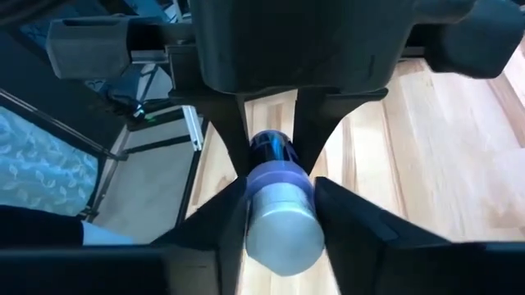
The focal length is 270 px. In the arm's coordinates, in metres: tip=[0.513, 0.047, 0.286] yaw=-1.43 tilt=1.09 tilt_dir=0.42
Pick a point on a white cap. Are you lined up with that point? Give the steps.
White cap: pixel (279, 225)
Where the gripper would land if lowered straight down: (287, 189)
Offset right in the picture ≈ 0.001 m
Offset up in the picture ≈ -0.019 m
Picture right, in the arm's axes = (cos(yaw), sin(yaw)) = (cos(-1.43), sin(-1.43)) = (0.140, -0.990)
Picture up, in the arm's axes = (-sin(yaw), cos(yaw)) = (0.990, 0.140)
Move = offset right × picture right + offset up × picture up = 0.001 × (0.140, -0.990) + (-0.019) × (0.990, 0.140) = (-0.019, -0.004) m
Target = tip + move = (0.513, 0.047) + (-0.019, -0.004) = (0.494, 0.043) m
Distance to move = √((-0.019)² + (-0.004)²) = 0.019 m
Lined up (within 0.02 m)? 0.019 < 0.02, so yes
